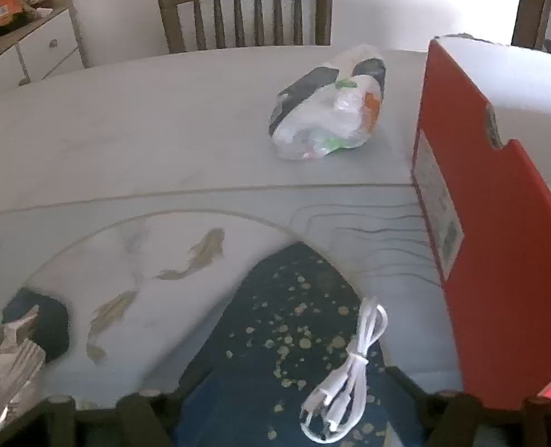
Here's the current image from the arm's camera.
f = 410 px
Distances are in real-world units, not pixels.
Operator: How far off is point [511, 95] from point [67, 10]?
Robot: Somewhere around 118.2 cm.
Operator: Depth estimate for point [511, 95], please.
Robot: Its depth is about 24.4 cm.
Operator: Estimate depth: point [67, 10].
Robot: Approximately 97.7 cm.
Operator: How far is point [350, 60] from me, looking through this camera?
Robot: 33.1 cm from the camera.
Operator: For this image, determine the depth of point [430, 234].
Robot: 25.2 cm.
Operator: From this vantage point, how far off is point [320, 152]?
Robot: I'd estimate 31.8 cm.
Operator: How far away from the viewer does point [460, 320] sit?
Robot: Close to 19.4 cm.
Operator: What's the camera's distance to point [230, 214]?
Robot: 28.1 cm.
